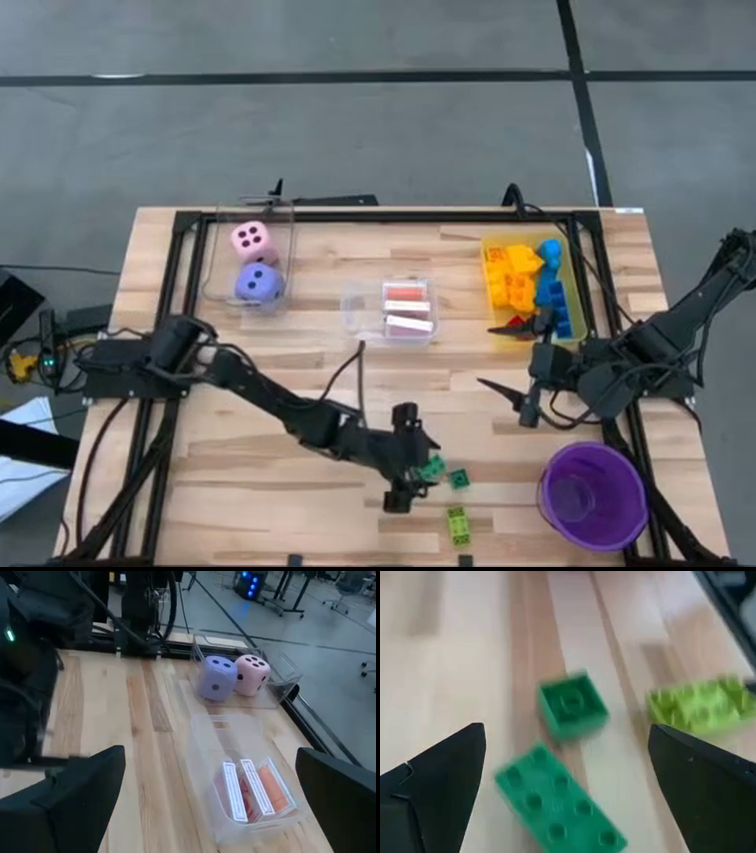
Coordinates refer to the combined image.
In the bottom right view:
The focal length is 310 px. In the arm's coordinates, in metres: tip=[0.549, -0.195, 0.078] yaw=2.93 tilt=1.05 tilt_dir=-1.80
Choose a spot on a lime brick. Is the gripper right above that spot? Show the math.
Lime brick: pixel (703, 702)
Going straight down, the gripper lands at: (560, 790)
Gap right in the image ≈ 0.088 m
Gap up in the image ≈ 0.055 m
Image right, in the arm's axes = (cos(yaw), sin(yaw)) = (cos(2.93), sin(2.93)) = (-0.978, 0.210)
Image up, in the arm's axes = (-sin(yaw), cos(yaw)) = (-0.210, -0.978)
Move = gap right · image right + gap up · image up = 0.088 · (-0.978, 0.210) + 0.055 · (-0.210, -0.978) = (-0.098, -0.035) m
Goal = tip + move = (0.549, -0.195) + (-0.098, -0.035) = (0.451, -0.230) m
Length of the move = √((-0.098)² + (-0.035)²) = 0.104 m
Lined up (within 0.02 m)? 0.104 ≥ 0.02, so no
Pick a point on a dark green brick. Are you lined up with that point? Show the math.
Dark green brick: pixel (558, 802)
Going straight down, the gripper lands at: (560, 790)
Gap right in the image ≈ -0.001 m
Gap up in the image ≈ -0.005 m
Image right, in the arm's axes = (cos(yaw), sin(yaw)) = (cos(2.93), sin(2.93)) = (-0.978, 0.210)
Image up, in the arm's axes = (-sin(yaw), cos(yaw)) = (-0.210, -0.978)
Move = gap right · image right + gap up · image up = -0.001 · (-0.978, 0.210) + (-0.005) · (-0.210, -0.978) = (0.002, 0.005) m
Goal = tip + move = (0.549, -0.195) + (0.002, 0.005) = (0.551, -0.190) m
Length of the move = √(0.002² + 0.005²) = 0.005 m
Lined up (within 0.02 m)? 0.005 < 0.02, so yes
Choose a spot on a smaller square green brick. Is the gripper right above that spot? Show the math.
Smaller square green brick: pixel (571, 705)
Going straight down, the gripper lands at: (560, 790)
Gap right in the image ≈ 0.008 m
Gap up in the image ≈ 0.051 m
Image right, in the arm's axes = (cos(yaw), sin(yaw)) = (cos(2.93), sin(2.93)) = (-0.978, 0.210)
Image up, in the arm's axes = (-sin(yaw), cos(yaw)) = (-0.210, -0.978)
Move = gap right · image right + gap up · image up = 0.008 · (-0.978, 0.210) + 0.051 · (-0.210, -0.978) = (-0.019, -0.048) m
Goal = tip + move = (0.549, -0.195) + (-0.019, -0.048) = (0.530, -0.243) m
Length of the move = √((-0.019)² + (-0.048)²) = 0.052 m
Lined up (within 0.02 m)? 0.052 ≥ 0.02, so no
